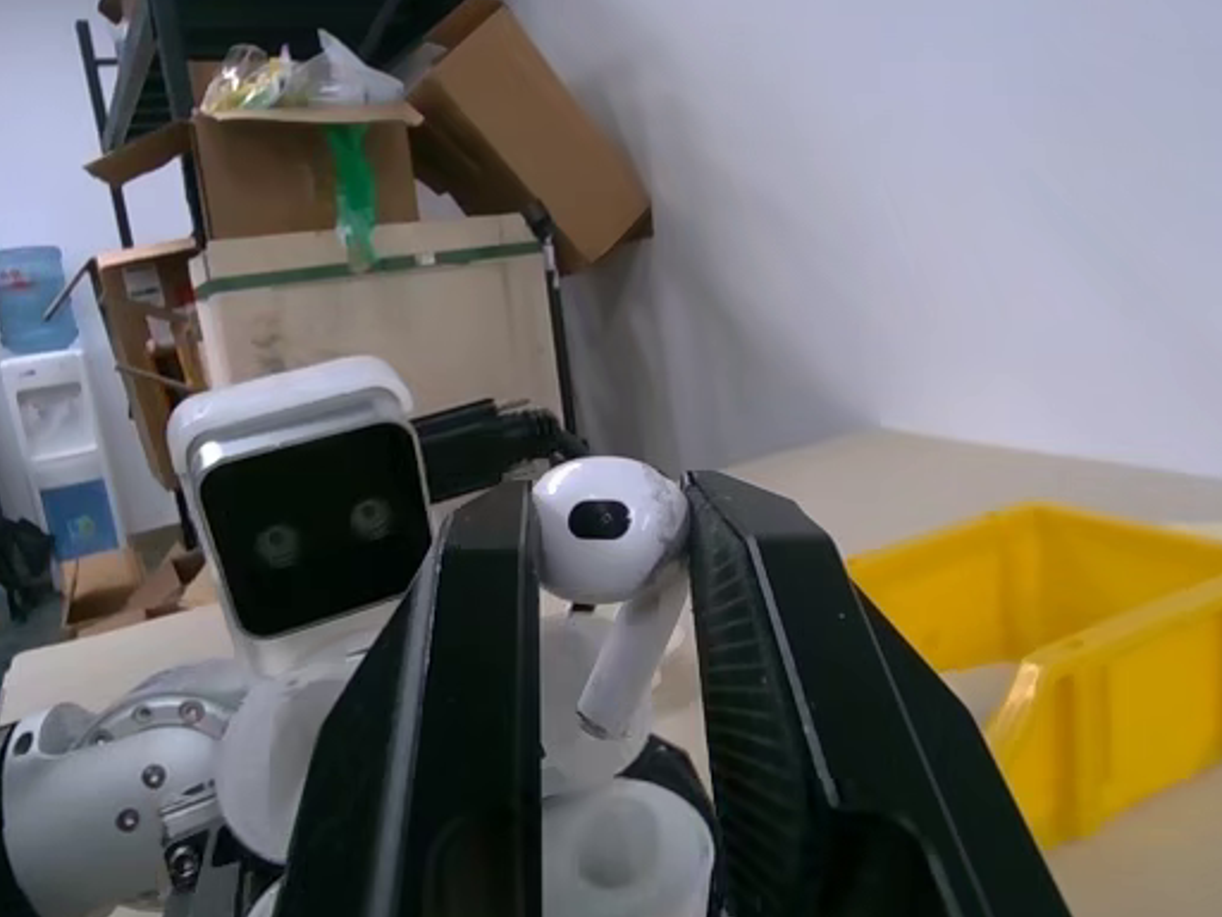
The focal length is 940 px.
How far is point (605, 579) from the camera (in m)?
0.098
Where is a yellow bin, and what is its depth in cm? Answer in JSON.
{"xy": [1139, 626], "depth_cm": 33.4}
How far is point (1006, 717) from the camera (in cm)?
32.8
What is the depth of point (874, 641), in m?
0.069
